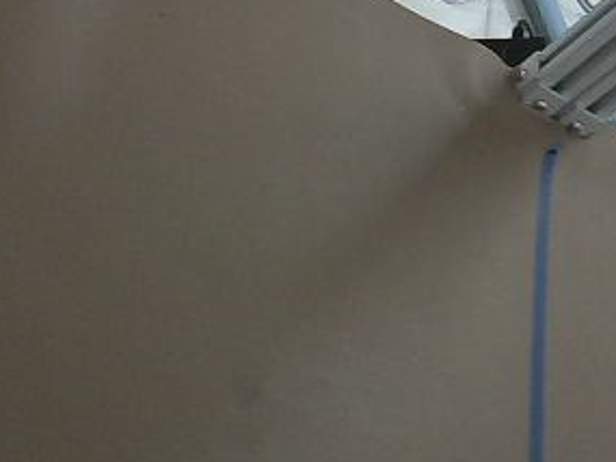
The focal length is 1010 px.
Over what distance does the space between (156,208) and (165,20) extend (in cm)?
12.2

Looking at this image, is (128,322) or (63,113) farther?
(63,113)

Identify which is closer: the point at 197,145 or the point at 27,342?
the point at 27,342

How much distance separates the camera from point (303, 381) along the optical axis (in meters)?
0.510

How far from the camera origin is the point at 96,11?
548 mm

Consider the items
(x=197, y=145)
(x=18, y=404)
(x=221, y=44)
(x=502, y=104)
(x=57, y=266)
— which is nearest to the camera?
(x=18, y=404)

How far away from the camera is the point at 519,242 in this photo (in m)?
0.635

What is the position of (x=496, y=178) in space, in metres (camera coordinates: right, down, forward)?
(0.123, -0.035, 0.650)

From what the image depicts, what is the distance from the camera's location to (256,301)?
1.699ft

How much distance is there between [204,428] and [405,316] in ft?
0.465

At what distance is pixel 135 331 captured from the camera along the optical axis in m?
0.477

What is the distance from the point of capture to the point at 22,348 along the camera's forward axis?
448mm

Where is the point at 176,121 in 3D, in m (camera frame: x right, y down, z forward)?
(-0.070, -0.059, 0.542)

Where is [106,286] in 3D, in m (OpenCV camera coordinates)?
(-0.094, 0.026, 0.481)

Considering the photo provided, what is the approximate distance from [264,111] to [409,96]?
0.373 feet

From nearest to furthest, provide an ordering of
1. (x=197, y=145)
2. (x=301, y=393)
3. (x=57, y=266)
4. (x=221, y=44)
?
(x=57, y=266) < (x=301, y=393) < (x=197, y=145) < (x=221, y=44)

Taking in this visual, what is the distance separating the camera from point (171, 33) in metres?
0.568

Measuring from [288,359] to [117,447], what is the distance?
10.0 cm

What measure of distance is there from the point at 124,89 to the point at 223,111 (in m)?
0.057

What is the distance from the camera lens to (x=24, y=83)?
1.663 feet

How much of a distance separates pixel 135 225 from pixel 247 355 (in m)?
0.085

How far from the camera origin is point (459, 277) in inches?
23.43
